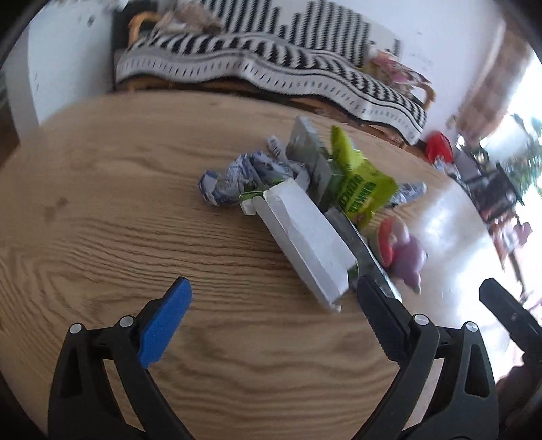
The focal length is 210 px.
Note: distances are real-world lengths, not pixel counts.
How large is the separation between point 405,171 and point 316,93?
2.164 feet

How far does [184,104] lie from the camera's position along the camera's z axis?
0.926ft

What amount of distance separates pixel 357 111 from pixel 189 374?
106.9 centimetres

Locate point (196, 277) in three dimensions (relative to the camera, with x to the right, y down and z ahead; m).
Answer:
(-0.056, 0.043, 0.144)

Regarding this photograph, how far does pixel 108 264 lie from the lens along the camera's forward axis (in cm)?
12.6

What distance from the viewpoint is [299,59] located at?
27.84 inches

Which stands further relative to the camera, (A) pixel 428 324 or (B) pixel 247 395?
(B) pixel 247 395

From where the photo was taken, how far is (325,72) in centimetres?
72.6

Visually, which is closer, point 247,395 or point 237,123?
point 247,395

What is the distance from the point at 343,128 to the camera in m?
0.357

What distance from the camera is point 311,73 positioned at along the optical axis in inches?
28.46

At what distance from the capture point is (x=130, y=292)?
12.1 cm

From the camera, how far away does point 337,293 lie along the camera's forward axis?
0.137m

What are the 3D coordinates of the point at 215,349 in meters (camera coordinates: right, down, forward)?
(-0.038, 0.088, 0.117)

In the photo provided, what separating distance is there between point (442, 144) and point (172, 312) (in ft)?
8.379

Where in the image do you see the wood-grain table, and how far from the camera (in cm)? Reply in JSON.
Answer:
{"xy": [101, 189], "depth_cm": 16.0}

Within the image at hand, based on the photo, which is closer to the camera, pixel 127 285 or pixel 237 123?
pixel 127 285

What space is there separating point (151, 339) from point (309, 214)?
0.131 meters
